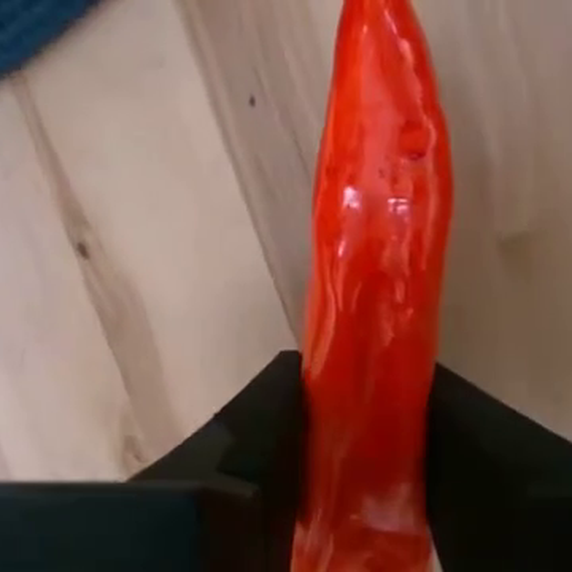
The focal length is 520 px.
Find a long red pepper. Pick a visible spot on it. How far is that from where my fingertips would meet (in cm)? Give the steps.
Where the fingertips would meet: at (350, 380), depth ~ 11.0 cm
Long red pepper: at (378, 207), depth ~ 8.0 cm
Forward = object depth - fingertip depth = 8.0 - 11.0 = -3.0 cm
Right of the fingertips ~ 0.2 cm
Down from the fingertips ~ -3.2 cm
Straight-line distance = sqrt(forward**2 + right**2 + down**2) = sqrt((-3.0)**2 + 0.2**2 + (-3.2)**2) = 4.4 cm
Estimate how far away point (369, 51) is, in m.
0.08
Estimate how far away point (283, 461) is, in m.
0.07
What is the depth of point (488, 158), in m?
0.10
